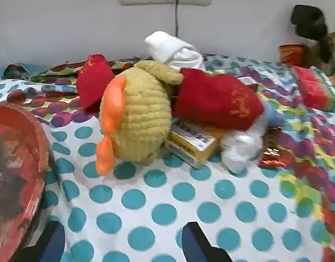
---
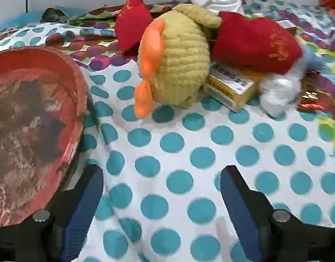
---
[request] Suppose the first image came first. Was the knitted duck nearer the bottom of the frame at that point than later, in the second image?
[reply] Yes.
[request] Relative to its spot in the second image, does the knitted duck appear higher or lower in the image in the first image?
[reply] Lower.
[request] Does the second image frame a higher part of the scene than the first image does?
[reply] No.
